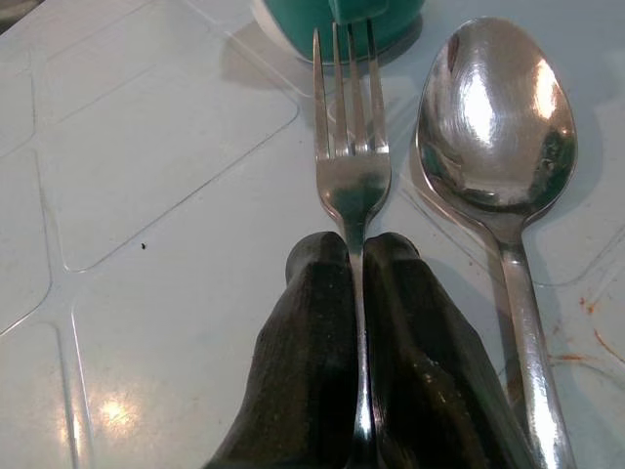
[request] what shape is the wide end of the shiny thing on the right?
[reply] it's a rounded oval.
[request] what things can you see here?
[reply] a fork, a spoon, part of a green cup-like object, and two dark gripper fingers.
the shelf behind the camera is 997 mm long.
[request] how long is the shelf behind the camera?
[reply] 997 mm
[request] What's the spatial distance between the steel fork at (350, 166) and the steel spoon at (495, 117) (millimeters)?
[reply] 44
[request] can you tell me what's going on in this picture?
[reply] a dark two-fingered gripper is around the handle of a metal fork on a pale surface, with a spoon to the right and a green cup-like object at the top.
